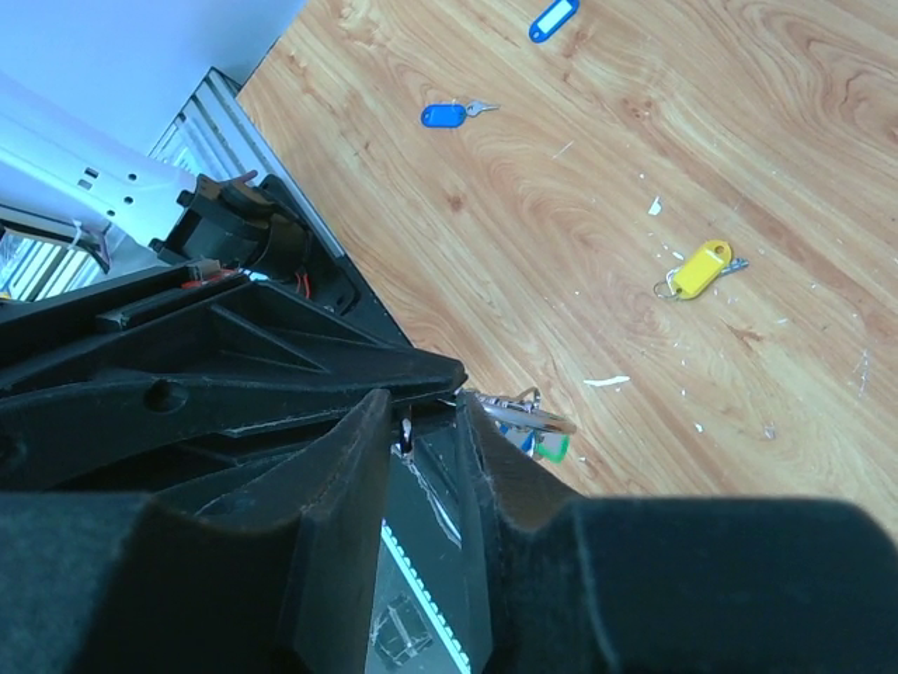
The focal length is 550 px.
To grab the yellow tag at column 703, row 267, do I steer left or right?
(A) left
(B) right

B

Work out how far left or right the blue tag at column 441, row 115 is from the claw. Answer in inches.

0.1 inches to the right

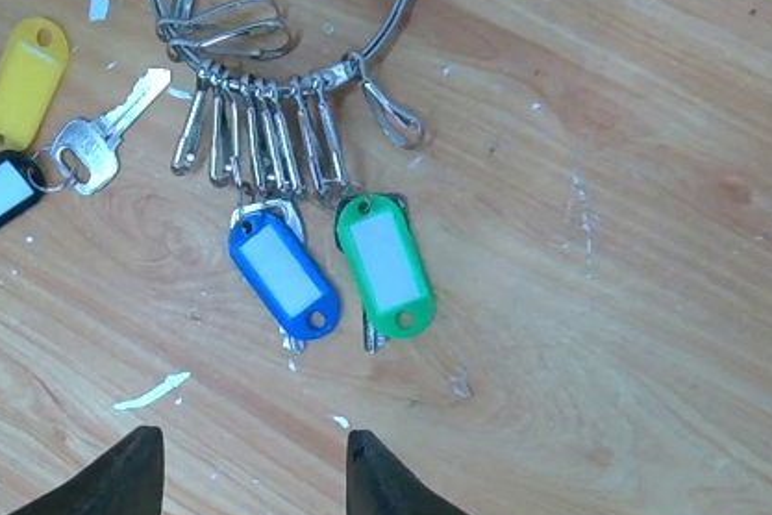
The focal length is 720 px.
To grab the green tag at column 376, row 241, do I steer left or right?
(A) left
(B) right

B

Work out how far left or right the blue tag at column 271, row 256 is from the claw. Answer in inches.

0.1 inches to the right

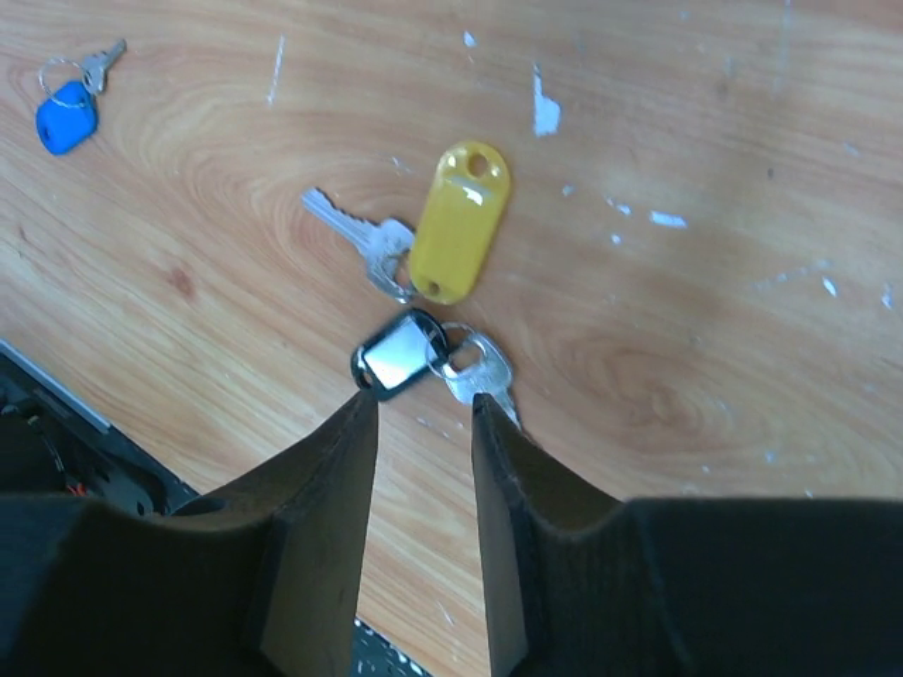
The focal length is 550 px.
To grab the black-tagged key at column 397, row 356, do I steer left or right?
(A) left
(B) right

A

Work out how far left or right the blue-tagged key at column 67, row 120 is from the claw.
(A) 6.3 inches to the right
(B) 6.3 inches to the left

B

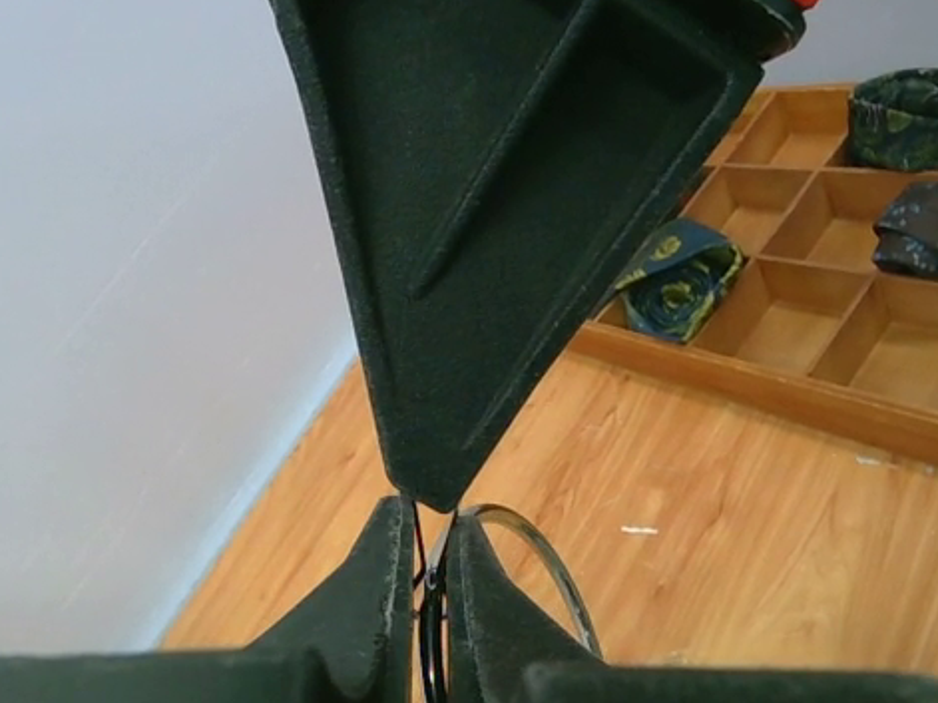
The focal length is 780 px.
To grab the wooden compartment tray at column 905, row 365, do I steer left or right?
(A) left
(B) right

B

